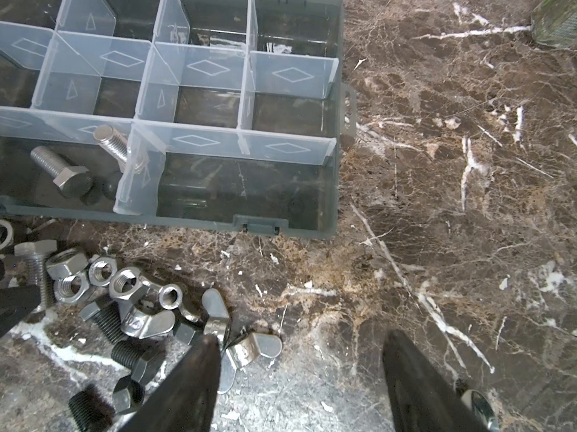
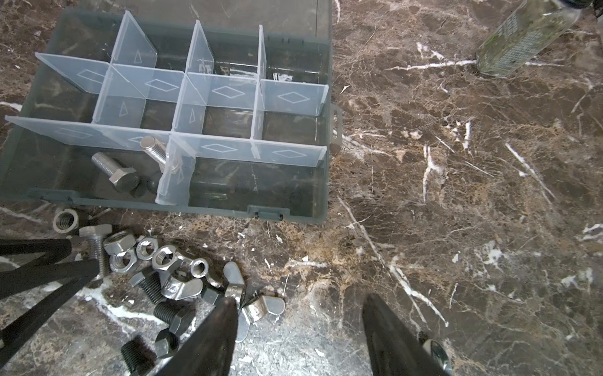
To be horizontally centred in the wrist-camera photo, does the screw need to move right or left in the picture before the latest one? Right
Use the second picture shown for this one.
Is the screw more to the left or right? Left
